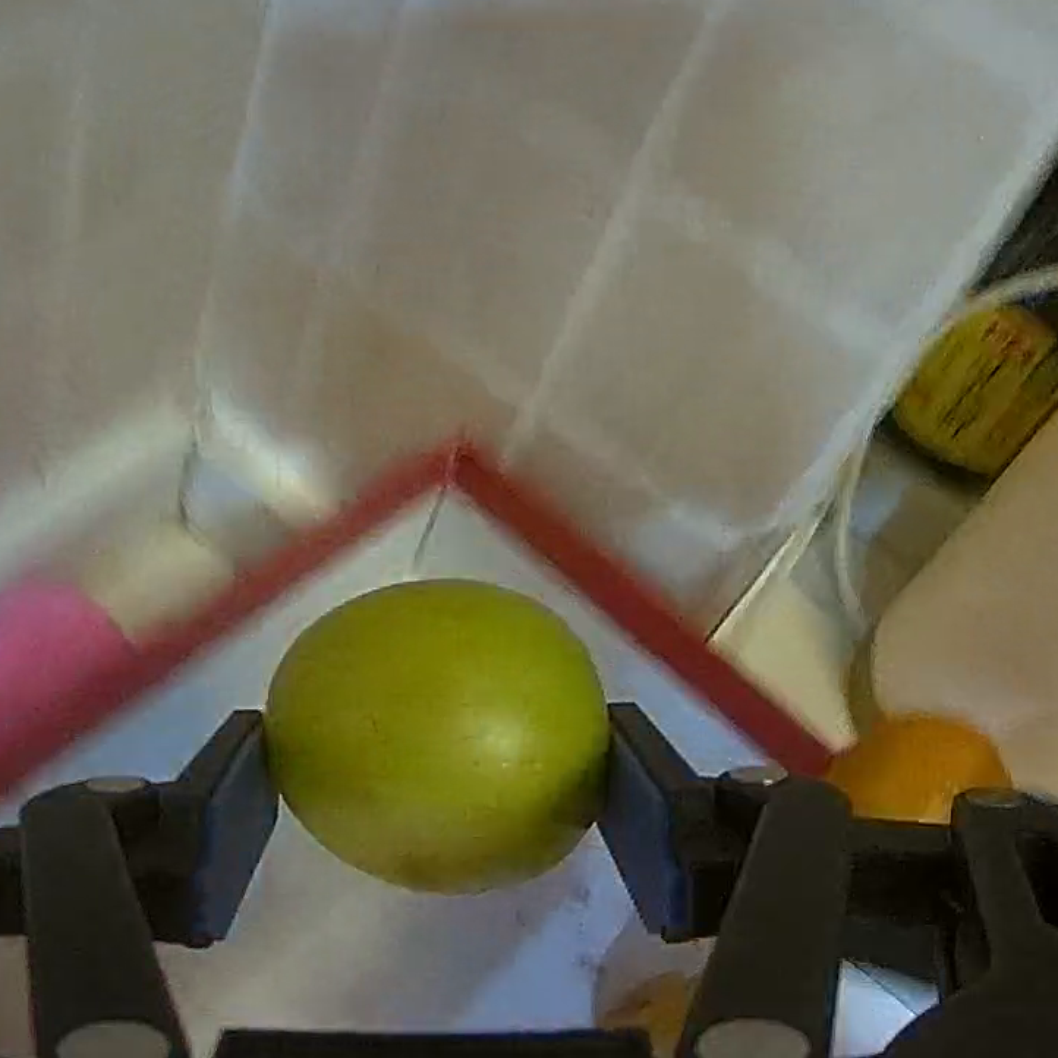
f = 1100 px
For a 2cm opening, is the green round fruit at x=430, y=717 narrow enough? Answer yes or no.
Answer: no
